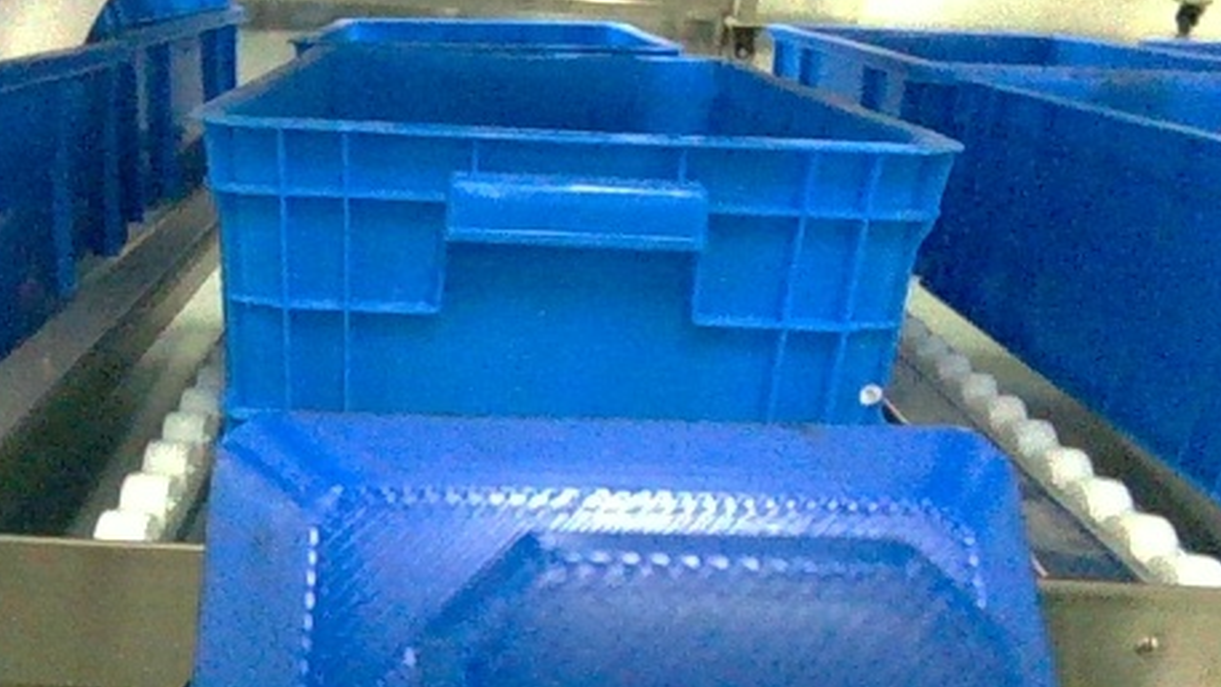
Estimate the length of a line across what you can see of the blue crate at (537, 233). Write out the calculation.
True size ≈ 29.1 cm
Edges: (221, 230), (919, 237)
Apparent size = √((919 − 221)² + (237 − 230)²) = 698 px
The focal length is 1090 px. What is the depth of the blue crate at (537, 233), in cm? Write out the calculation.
Depth = focal length × true size ÷ apparent size = 1090 × 29.1 ÷ 698 = 45.4 cm
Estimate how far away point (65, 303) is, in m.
0.719
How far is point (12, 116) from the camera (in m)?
0.603
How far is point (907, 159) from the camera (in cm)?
43.0
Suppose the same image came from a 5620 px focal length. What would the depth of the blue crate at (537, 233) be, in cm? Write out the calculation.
Depth = focal length × true size ÷ apparent size = 5620 × 29.1 ÷ 698 = 234.3 cm
